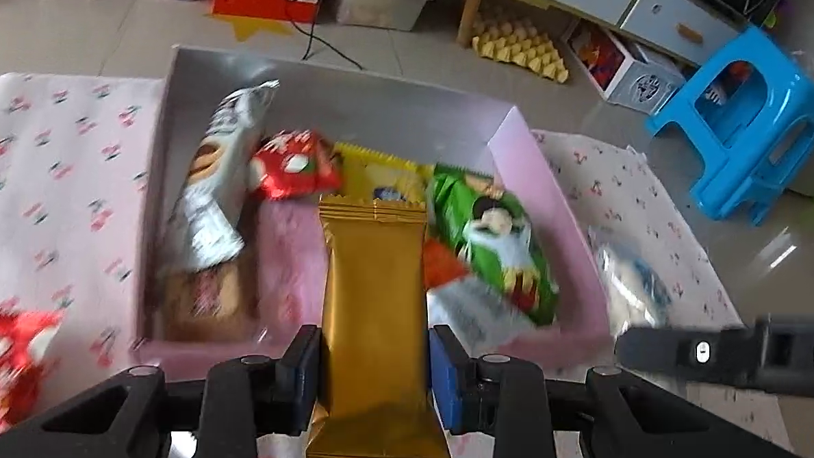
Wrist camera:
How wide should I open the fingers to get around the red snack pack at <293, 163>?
About 4.4 cm.
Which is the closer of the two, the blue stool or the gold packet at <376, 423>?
The gold packet is closest.
